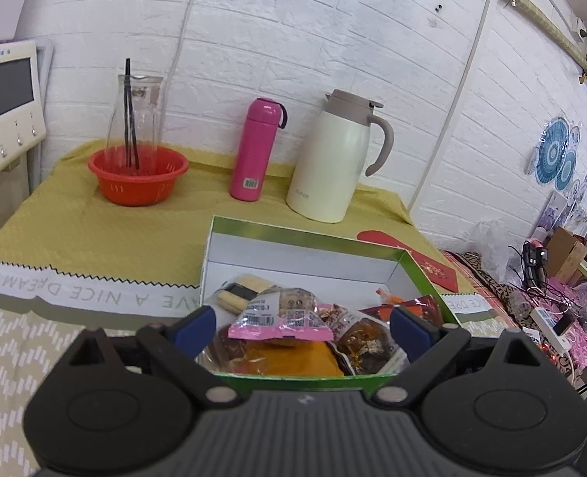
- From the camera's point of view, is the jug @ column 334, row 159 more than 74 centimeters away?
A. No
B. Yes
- A
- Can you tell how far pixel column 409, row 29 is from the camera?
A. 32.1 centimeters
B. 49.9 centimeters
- B
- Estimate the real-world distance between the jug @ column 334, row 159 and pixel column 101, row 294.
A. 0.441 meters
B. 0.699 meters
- A
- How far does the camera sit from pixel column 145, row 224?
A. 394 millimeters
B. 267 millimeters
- A
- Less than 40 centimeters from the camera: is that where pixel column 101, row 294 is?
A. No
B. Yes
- B
